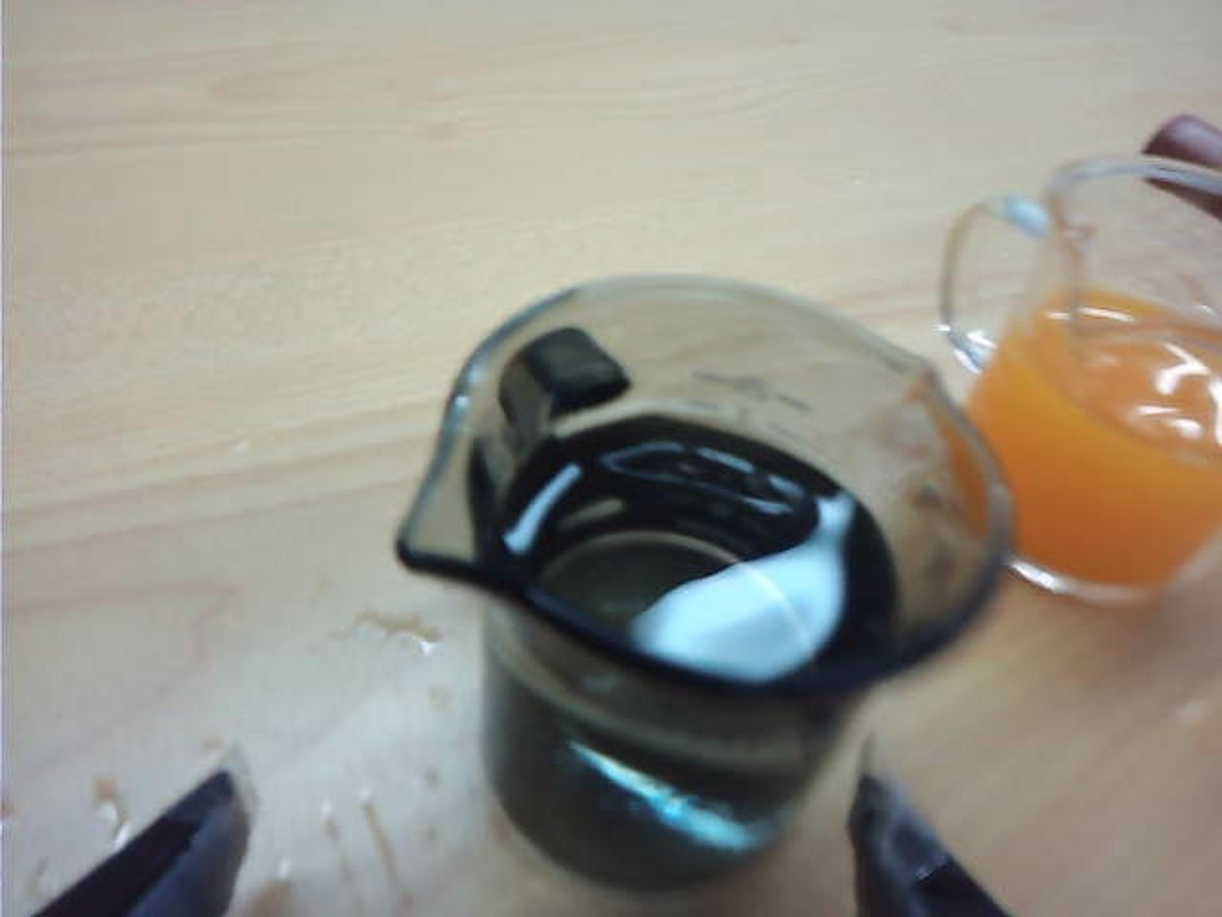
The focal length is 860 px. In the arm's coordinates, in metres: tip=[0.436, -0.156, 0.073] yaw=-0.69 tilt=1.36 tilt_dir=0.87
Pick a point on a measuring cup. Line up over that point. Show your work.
Measuring cup: at (1096, 396)
Where the gripper would land: (541, 913)
Error right in the picture ≈ 0.083 m
Error up in the picture ≈ 0.066 m
Picture right, in the arm's axes = (cos(yaw), sin(yaw)) = (cos(-0.69), sin(-0.69)) = (0.771, -0.637)
Picture up, in the arm's axes = (-sin(yaw), cos(yaw)) = (0.637, 0.771)
Move = error right × picture right + error up × picture up = 0.083 × (0.771, -0.637) + 0.066 × (0.637, 0.771) = (0.106, -0.002) m
Target = tip + move = (0.436, -0.156) + (0.106, -0.002) = (0.542, -0.158) m
Length of the move = √(0.106² + (-0.002)²) = 0.106 m
Already lined up (within 0.02 m)? 0.106 ≥ 0.02, so no
